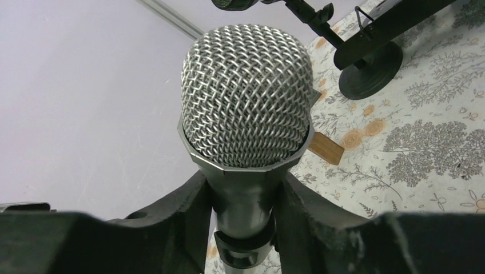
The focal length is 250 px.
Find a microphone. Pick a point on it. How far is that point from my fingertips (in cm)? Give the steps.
Where the fingertips would meet: at (243, 170), depth: about 14.9 cm
Microphone: at (246, 127), depth: about 8.2 cm
Ahead = object depth - fingertip depth = 8.2 - 14.9 = -6.7 cm
Right of the fingertips: about 0.1 cm
Down from the fingertips: about -2.2 cm
Distance = sqrt(ahead^2 + right^2 + down^2) = sqrt((-6.7)^2 + 0.1^2 + (-2.2)^2) = 7.1 cm
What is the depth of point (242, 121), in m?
0.081
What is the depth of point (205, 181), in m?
0.112
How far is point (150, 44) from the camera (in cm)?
70.6
